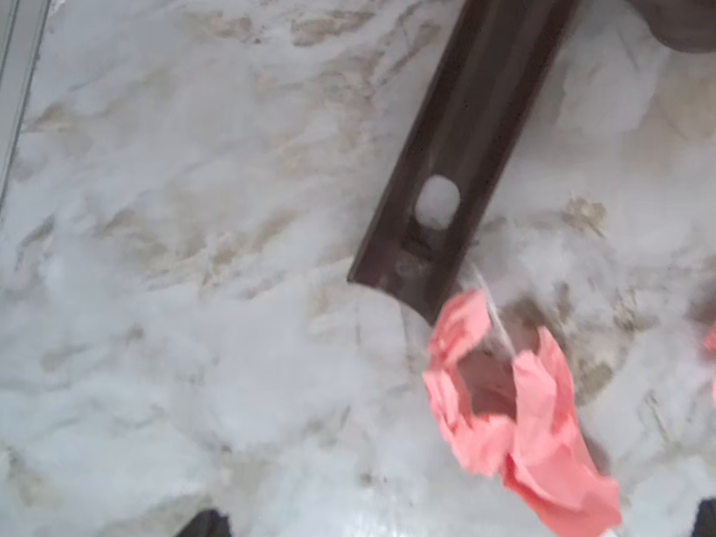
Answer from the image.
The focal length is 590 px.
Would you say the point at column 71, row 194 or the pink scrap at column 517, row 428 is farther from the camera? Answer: The point at column 71, row 194.
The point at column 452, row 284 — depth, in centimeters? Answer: 17.2cm.
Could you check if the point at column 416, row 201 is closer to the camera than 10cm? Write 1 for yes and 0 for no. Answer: 0
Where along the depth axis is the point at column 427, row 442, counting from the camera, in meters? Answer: 0.192m.
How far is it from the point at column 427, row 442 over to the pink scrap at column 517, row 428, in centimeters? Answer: 3.5cm.
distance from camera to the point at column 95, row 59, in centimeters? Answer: 20.8cm.
